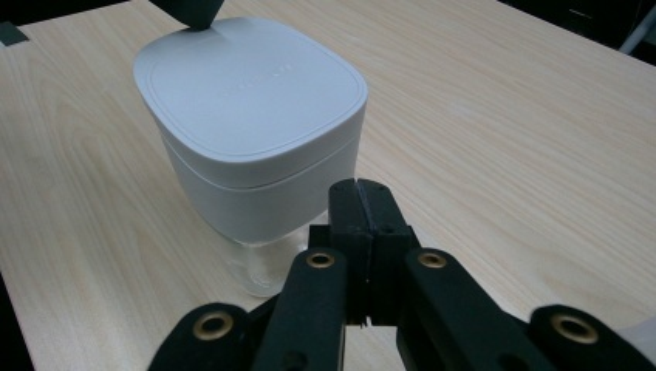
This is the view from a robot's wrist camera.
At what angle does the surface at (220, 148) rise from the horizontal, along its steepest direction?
4°
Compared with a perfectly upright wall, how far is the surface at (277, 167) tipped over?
3°
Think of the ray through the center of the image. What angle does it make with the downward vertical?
38°
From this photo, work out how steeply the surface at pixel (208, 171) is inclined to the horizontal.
88°
